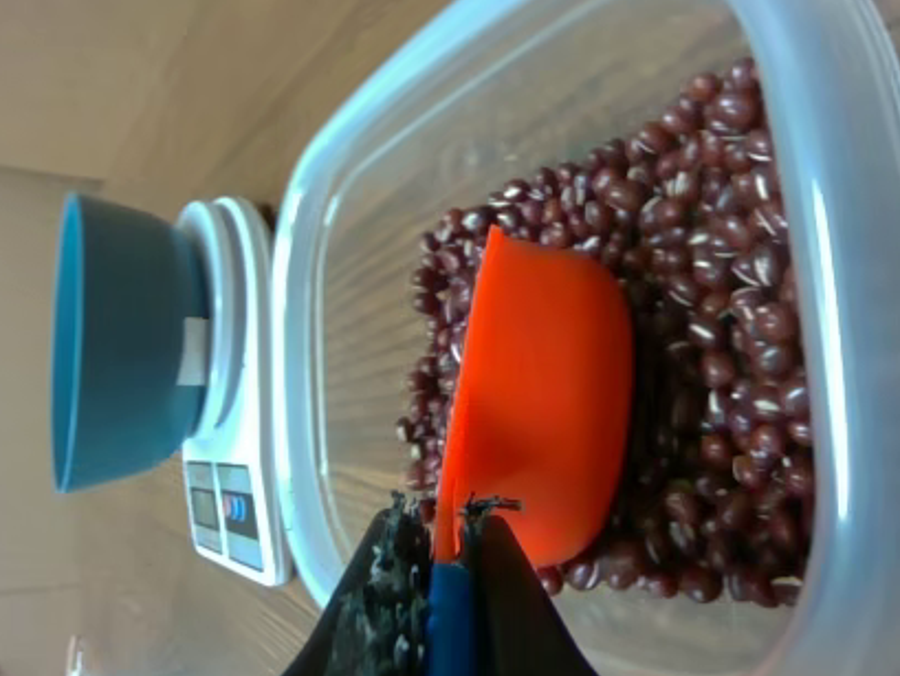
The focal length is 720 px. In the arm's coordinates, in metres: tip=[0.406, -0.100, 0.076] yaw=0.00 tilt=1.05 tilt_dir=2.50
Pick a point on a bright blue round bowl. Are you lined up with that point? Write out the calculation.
Bright blue round bowl: at (128, 293)
Going straight down, the gripper lands at: (697, 509)
Error right in the image: about -0.295 m
Error up in the image: about 0.060 m
Image right, in the arm's axes = (cos(yaw), sin(yaw)) = (cos(0.00), sin(0.00)) = (1.000, 0.000)
Image up, in the arm's axes = (-sin(yaw), cos(yaw)) = (0.000, 1.000)
Move = error right * image right + error up * image up = -0.295 * (1.000, 0.000) + 0.060 * (0.000, 1.000) = (-0.295, 0.060) m
Goal = tip + move = (0.406, -0.100) + (-0.295, 0.060) = (0.111, -0.040) m
Length of the move = sqrt((-0.295)^2 + 0.060^2) = 0.301 m
Lined up (within 0.02 m)? 0.301 >= 0.02, so no
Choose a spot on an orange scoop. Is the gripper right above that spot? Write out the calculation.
Orange scoop: at (540, 419)
Going straight down, the gripper lands at: (697, 509)
Error right in the image: about -0.009 m
Error up in the image: about 0.016 m
Image right, in the arm's axes = (cos(yaw), sin(yaw)) = (cos(0.00), sin(0.00)) = (1.000, 0.000)
Image up, in the arm's axes = (-sin(yaw), cos(yaw)) = (0.000, 1.000)
Move = error right * image right + error up * image up = -0.009 * (1.000, 0.000) + 0.016 * (0.000, 1.000) = (-0.009, 0.016) m
Goal = tip + move = (0.406, -0.100) + (-0.009, 0.016) = (0.397, -0.084) m
Length of the move = sqrt((-0.009)^2 + 0.016^2) = 0.018 m
Lined up (within 0.02 m)? 0.018 < 0.02, so yes
